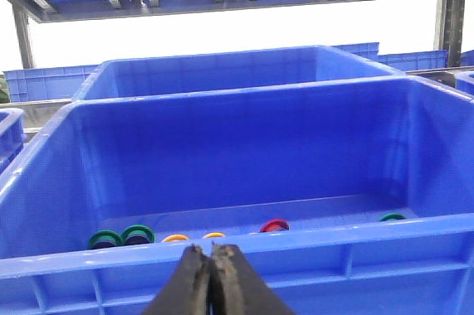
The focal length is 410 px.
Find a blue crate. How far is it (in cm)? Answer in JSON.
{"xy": [122, 78], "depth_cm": 78.7}
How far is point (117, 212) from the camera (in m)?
0.540
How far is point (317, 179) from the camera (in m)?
0.547
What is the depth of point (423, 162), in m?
0.484
